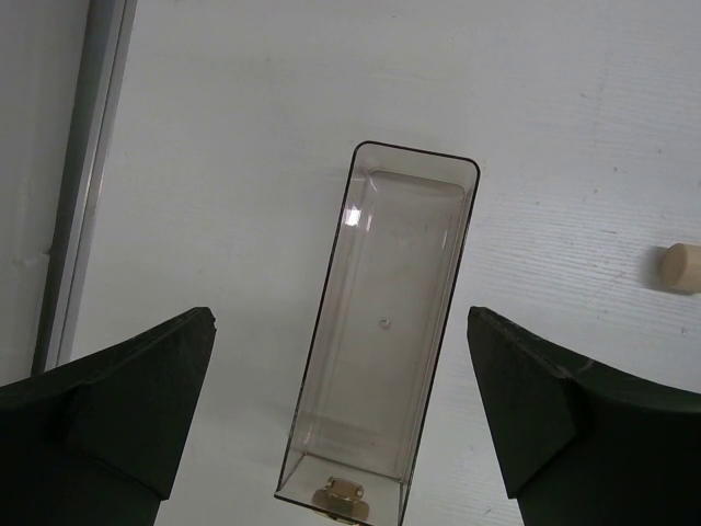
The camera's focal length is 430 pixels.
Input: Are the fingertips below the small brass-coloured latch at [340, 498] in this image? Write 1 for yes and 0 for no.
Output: 0
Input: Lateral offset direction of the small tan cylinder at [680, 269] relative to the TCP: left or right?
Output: right
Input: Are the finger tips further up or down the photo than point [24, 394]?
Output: up
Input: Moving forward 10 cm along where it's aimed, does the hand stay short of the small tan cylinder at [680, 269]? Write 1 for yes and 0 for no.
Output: 0
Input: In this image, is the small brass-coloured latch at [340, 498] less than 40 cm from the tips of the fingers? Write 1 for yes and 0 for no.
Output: 1
